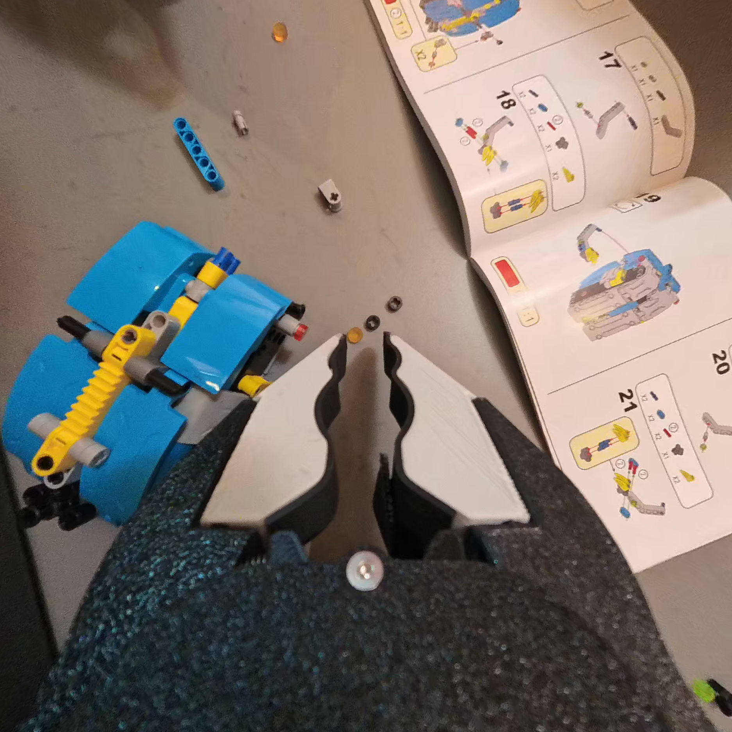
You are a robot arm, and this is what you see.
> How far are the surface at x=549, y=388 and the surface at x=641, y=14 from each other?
8.8 inches
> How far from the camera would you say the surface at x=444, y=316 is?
Estimated at 6.8 inches.
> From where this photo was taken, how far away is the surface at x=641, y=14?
It's about 7.1 inches away.
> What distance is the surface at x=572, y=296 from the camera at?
Depth: 6.2 inches.
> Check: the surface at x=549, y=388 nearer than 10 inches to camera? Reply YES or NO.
YES
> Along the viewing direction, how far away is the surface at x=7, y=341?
6.6 inches, roughly.
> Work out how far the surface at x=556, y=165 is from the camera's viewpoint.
The depth is 6.2 inches.
